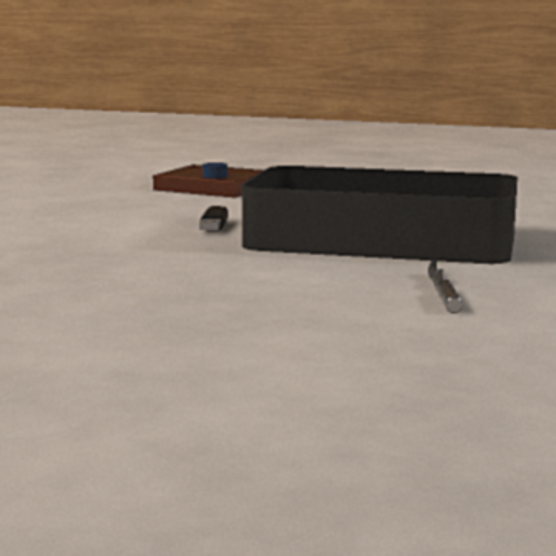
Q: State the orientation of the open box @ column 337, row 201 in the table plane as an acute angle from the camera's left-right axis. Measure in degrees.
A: 13°
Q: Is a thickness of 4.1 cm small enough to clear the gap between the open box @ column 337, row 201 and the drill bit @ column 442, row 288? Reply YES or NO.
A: NO
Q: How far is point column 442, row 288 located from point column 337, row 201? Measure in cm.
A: 11.0 cm
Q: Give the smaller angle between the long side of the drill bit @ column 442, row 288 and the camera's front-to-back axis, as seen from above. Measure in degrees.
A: 0°
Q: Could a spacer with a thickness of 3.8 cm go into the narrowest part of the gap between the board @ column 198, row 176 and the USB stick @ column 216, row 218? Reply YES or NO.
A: YES
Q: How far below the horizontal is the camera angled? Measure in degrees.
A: 14°
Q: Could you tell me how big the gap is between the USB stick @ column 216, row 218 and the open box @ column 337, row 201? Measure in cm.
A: 2.1 cm
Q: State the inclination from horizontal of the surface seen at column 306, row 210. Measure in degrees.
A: 90°
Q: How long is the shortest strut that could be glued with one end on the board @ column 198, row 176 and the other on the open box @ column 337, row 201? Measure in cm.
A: 8.7 cm
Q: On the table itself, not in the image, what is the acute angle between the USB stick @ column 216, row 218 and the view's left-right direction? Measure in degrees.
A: 85°
